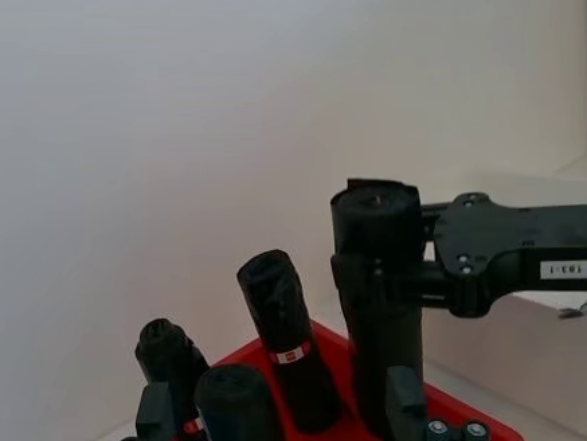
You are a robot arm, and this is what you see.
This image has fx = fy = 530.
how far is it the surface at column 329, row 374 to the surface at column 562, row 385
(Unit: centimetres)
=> roughly 17.3 cm
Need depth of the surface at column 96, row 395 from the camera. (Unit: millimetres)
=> roughly 515 mm
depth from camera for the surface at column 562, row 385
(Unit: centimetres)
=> roughly 38.3 cm
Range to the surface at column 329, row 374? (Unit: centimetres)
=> roughly 45.2 cm
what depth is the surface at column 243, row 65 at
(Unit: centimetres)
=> roughly 53.5 cm
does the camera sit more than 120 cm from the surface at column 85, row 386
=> no
